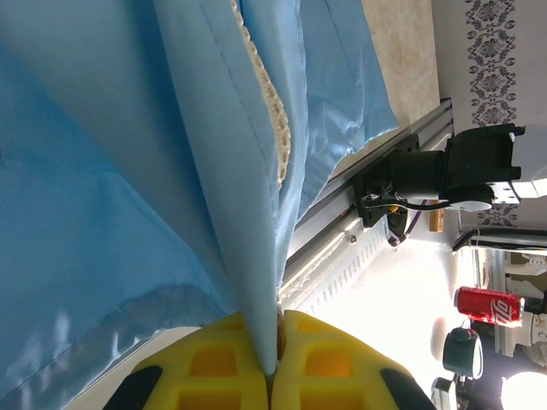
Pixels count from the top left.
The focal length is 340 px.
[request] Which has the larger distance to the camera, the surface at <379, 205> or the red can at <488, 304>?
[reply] The red can at <488, 304> is farther.
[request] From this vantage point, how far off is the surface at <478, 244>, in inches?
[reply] The depth is 28.7 in.
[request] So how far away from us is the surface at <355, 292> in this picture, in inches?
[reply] Estimated at 16.1 in.
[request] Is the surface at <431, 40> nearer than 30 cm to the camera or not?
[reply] Nope
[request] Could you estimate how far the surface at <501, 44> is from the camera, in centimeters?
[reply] I'd say 58.3 cm.
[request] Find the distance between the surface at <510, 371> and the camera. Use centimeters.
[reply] 82.2 cm from the camera.
